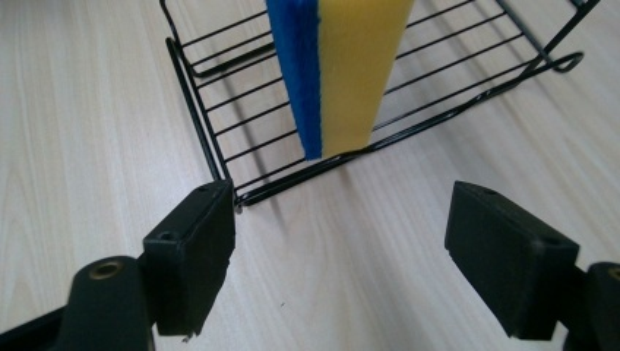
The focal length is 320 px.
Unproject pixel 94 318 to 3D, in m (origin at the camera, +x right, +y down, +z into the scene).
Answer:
(-0.035, 0.023, 0.051)

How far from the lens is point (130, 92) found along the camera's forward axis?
0.789 feet

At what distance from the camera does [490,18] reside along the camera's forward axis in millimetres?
232

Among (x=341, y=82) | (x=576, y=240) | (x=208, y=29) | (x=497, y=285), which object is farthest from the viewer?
(x=208, y=29)

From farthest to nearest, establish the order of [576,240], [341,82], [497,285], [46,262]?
[46,262] → [576,240] → [341,82] → [497,285]

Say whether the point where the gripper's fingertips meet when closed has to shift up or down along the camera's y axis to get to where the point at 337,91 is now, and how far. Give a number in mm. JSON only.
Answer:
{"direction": "up", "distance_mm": 36}

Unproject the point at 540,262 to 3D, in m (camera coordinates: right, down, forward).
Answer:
(0.047, 0.018, 0.064)

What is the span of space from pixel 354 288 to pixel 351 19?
0.147 metres

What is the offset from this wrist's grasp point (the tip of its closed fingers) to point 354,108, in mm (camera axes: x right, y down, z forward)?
(9, -33, 14)

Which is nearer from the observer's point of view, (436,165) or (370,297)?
(370,297)

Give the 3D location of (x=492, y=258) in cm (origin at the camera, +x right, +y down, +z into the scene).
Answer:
(4.6, 2.1, 7.9)

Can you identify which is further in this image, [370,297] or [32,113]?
[32,113]

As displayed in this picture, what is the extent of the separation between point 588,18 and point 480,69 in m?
0.089

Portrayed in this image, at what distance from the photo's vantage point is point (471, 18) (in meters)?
0.234

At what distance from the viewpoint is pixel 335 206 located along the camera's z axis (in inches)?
7.83

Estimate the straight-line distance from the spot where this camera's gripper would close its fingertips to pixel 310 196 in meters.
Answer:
0.090

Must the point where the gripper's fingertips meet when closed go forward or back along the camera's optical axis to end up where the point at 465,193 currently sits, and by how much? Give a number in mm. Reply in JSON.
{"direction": "back", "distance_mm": 21}

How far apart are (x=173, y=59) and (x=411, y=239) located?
0.177 meters

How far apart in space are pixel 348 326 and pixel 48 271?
0.632 ft

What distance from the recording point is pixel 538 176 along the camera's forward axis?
0.194m

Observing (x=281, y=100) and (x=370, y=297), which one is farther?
(x=281, y=100)

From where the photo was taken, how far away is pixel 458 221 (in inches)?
3.76

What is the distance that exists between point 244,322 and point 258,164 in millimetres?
97

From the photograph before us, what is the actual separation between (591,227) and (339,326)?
156mm

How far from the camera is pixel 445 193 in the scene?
196 mm

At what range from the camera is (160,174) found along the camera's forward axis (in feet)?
0.710

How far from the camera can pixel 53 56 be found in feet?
0.852
